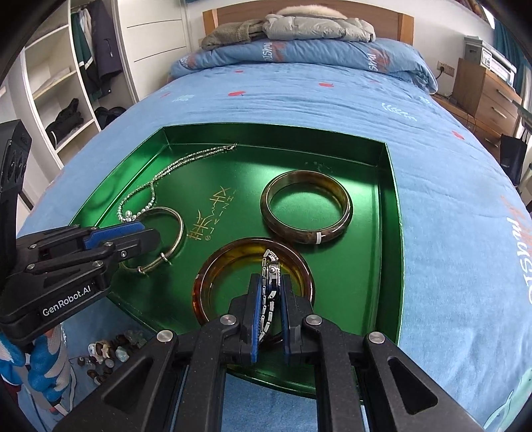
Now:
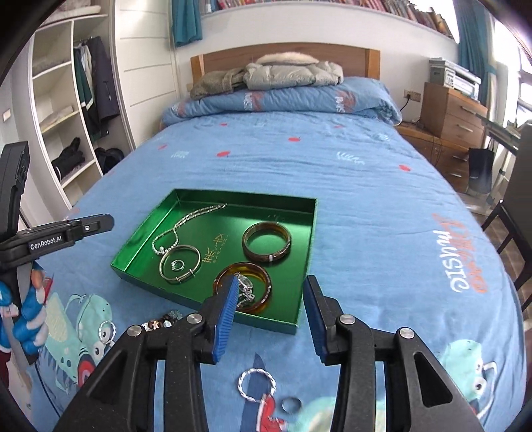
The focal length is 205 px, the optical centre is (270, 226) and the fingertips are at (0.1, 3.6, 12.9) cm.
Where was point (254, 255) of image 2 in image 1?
[284, 228]
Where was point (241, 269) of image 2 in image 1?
[251, 251]
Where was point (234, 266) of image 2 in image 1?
[236, 246]
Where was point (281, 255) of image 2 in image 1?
[336, 233]
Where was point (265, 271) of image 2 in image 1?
[300, 258]
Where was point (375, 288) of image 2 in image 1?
[470, 300]
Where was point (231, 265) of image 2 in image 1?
[231, 244]
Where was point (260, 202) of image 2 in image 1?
[292, 142]
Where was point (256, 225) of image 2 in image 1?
[288, 175]
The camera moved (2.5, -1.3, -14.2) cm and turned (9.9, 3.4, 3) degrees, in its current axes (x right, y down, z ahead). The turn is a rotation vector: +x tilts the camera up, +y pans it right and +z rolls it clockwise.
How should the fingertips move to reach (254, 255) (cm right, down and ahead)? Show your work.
Match in image 1: (284, 228)
Lens distortion: small
Without the rotation = (284, 228) rotated by (-9.9, -3.4, -3) degrees = (273, 263)
Shift in x = 273 − 254 = 19 px
Pixels from centre = 273 − 270 = 3 px
Depth = (focal length × move right − pixels from centre × move ahead) ÷ shift = (205 × 2.5 − 3 × (-14.2)) ÷ 19 = (512.5 − (-42.6)) ÷ 19 = 555.1 ÷ 19 = 29.2 cm
Right of the camera = (x − centre x) × depth ÷ focal length = (254 − 270) × 29.2 ÷ 205 = -2.3 cm
Down from the camera = (y − centre y) × depth ÷ focal length = (255 − 226) × 29.2 ÷ 205 = 4.1 cm
Offset = (right, down, depth) − fingertips = (-2.3, 4.1, 29.2) − (0.1, 3.6, 12.9) = (-2.4, 0.5, 16.3) cm
Would closing now pinch that exact spot? no
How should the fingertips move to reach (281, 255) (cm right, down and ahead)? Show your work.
Match in image 1: (336, 233)
Lens distortion: small
Without the rotation = (336, 233) rotated by (-9.9, -3.4, -3) degrees = (325, 265)
Shift in x = 325 − 281 = 44 px
Pixels from centre = 325 − 270 = 55 px
Depth = (focal length × move right − pixels from centre × move ahead) ÷ shift = (205 × 2.5 − 55 × (-14.2)) ÷ 44 = (512.5 − (-781)) ÷ 44 = 1293.5 ÷ 44 = 29.4 cm
Right of the camera = (x − centre x) × depth ÷ focal length = (281 − 270) × 29.4 ÷ 205 = 1.6 cm
Down from the camera = (y − centre y) × depth ÷ focal length = (255 − 226) × 29.4 ÷ 205 = 4.2 cm
Offset = (right, down, depth) − fingertips = (1.6, 4.2, 29.4) − (0.1, 3.6, 12.9) = (1.5, 0.6, 16.5) cm
Would closing now pinch that exact spot? no
